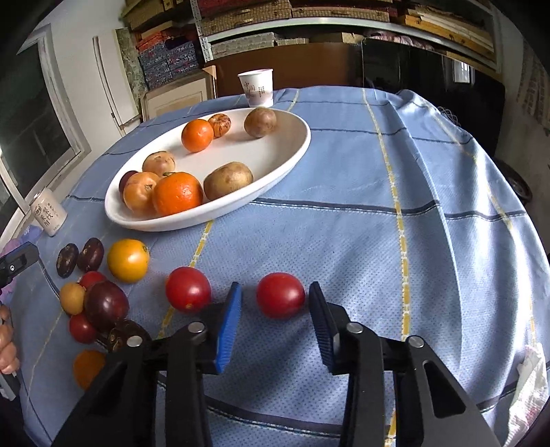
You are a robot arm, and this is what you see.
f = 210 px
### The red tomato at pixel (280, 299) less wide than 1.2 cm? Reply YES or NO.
NO

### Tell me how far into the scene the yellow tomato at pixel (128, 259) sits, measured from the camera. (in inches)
5.2

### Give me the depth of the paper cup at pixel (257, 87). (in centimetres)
35.4

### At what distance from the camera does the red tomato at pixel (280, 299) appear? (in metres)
0.110

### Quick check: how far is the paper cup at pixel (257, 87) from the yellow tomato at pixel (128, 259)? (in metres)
0.393

